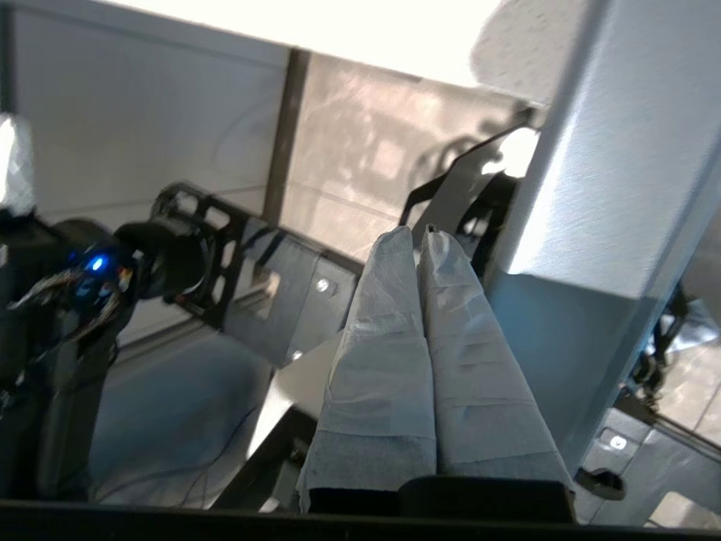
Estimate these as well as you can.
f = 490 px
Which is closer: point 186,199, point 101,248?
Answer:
Pretty sure it's point 101,248.
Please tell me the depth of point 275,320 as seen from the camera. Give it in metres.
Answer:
Roughly 0.519 m.
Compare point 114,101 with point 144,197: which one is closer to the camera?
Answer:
Point 114,101, I think.
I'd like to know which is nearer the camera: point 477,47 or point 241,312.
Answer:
Closer: point 477,47
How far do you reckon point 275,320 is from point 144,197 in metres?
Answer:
It comes to 0.585 m.
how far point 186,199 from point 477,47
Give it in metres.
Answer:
Estimated: 0.361 m.
